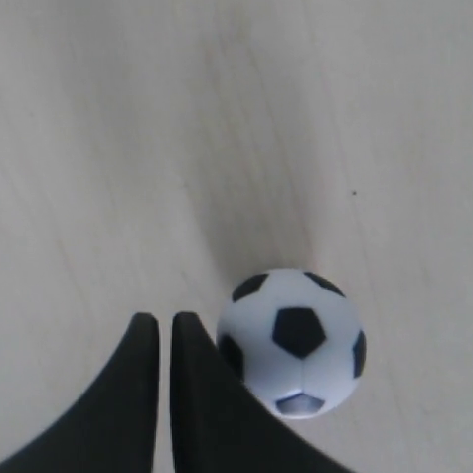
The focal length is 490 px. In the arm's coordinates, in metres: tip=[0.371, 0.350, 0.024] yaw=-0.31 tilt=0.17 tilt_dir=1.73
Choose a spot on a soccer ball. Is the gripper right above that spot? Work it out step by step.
Soccer ball: at (290, 335)
Spot straight below the gripper: (170, 317)
Error right in the image ~ 0.027 m
Error up in the image ~ 0.012 m (measured in the arm's xy plane; from this camera angle, the point appears below the landing spot)
Image right, in the arm's axes = (cos(yaw), sin(yaw)) = (cos(-0.31), sin(-0.31)) = (0.952, -0.305)
Image up, in the arm's axes = (-sin(yaw), cos(yaw)) = (0.305, 0.952)
Move = error right * image right + error up * image up = 0.027 * (0.952, -0.305) + 0.012 * (0.305, 0.952) = (0.029, 0.003) m
Goal = tip + move = (0.371, 0.350) + (0.029, 0.003) = (0.400, 0.353) m
Distance to move = sqrt(0.029**2 + 0.003**2) = 0.029 m
Lined up (within 0.02 m)? 0.029 >= 0.02, so no
